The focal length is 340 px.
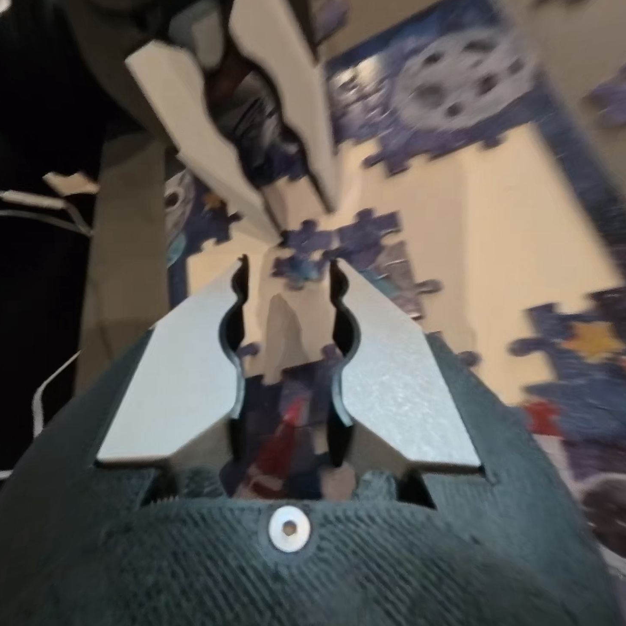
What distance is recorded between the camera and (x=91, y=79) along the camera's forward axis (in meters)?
0.23

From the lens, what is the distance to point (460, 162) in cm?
16.3

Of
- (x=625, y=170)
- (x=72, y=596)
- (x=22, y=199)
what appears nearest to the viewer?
(x=72, y=596)

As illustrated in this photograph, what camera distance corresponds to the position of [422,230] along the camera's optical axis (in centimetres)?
16.1

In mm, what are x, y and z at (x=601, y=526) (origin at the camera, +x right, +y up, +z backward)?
(90, -66, -119)

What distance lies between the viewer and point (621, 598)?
4.49 inches

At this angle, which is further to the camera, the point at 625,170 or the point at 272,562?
the point at 625,170

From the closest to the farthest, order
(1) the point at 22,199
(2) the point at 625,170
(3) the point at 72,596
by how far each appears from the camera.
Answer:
(3) the point at 72,596 < (2) the point at 625,170 < (1) the point at 22,199

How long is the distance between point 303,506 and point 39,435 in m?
0.05

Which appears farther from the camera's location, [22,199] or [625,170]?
[22,199]

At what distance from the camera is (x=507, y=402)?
0.442 ft

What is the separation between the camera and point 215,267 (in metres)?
0.20

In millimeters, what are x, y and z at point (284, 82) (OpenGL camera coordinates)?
(-13, 102, -145)

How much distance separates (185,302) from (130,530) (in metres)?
0.06

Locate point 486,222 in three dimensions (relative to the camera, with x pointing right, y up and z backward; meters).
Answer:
(0.074, 0.040, -0.153)

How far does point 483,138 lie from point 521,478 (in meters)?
0.15

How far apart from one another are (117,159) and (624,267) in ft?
1.03

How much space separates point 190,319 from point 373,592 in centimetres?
7.3

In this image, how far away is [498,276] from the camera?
5.75 inches

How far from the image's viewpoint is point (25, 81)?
0.23m

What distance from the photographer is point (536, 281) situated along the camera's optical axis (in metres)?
0.14
